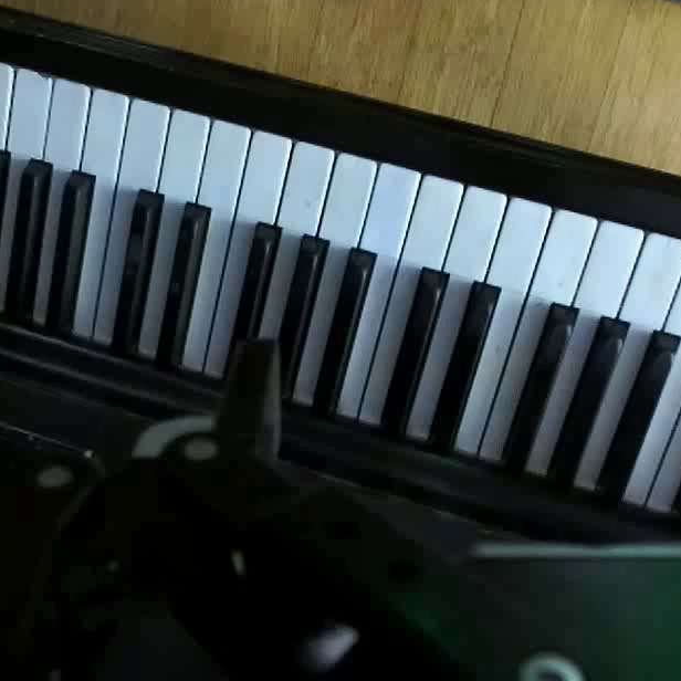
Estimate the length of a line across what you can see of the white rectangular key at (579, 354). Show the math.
Actual size ≈ 14.2 cm
Opposite edges: (540, 473), (623, 226)
Apparent size = √((623 − 540)² + (473 − 226)²) = 261 px
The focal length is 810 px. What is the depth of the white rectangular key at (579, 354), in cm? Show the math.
Depth = focal length × actual size / apparent size = 810 × 14.2 / 261 = 44.1 cm
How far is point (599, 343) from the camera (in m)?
0.423
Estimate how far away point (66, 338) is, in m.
0.479
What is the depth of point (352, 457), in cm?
44.9
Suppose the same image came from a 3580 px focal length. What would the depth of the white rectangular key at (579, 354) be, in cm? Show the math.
Depth = focal length × actual size / apparent size = 3580 × 14.2 / 261 = 194.8 cm
